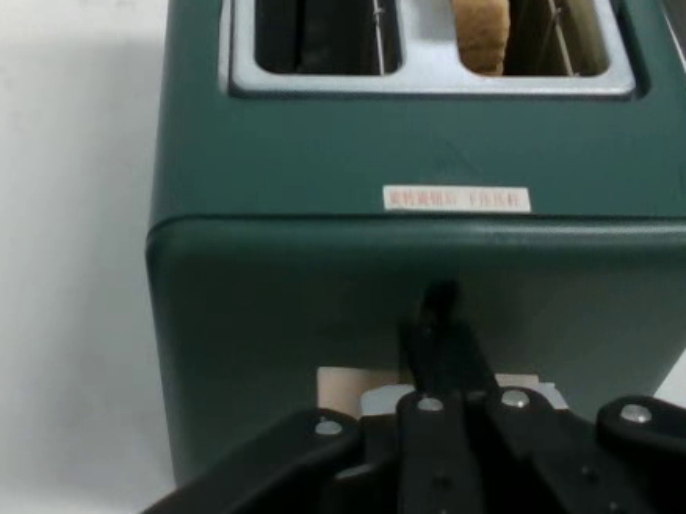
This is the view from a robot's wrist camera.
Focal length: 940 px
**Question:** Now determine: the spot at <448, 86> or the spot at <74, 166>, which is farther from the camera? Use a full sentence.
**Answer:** Between the spot at <448, 86> and the spot at <74, 166>, the greater distance from the camera belongs to the spot at <74, 166>.

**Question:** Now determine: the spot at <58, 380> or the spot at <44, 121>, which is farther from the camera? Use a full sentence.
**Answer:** Between the spot at <58, 380> and the spot at <44, 121>, the greater distance from the camera belongs to the spot at <44, 121>.

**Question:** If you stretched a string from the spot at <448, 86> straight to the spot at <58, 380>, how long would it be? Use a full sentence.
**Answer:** Measured in 3D, the distance from the spot at <448, 86> to the spot at <58, 380> is 0.206 metres.

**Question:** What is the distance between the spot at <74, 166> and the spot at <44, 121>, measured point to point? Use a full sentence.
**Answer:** The spot at <44, 121> lies at a distance from the spot at <74, 166> of about 0.033 metres.

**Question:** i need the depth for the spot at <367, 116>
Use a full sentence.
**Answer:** In camera coordinates, the spot at <367, 116> has a depth of 0.209 metres.

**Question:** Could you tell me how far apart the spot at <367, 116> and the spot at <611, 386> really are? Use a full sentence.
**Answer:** Measured in 3D, the distance from the spot at <367, 116> to the spot at <611, 386> is 0.089 metres.

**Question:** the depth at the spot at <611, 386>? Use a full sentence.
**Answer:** From where the picture was taken, the spot at <611, 386> is about 0.234 metres away.

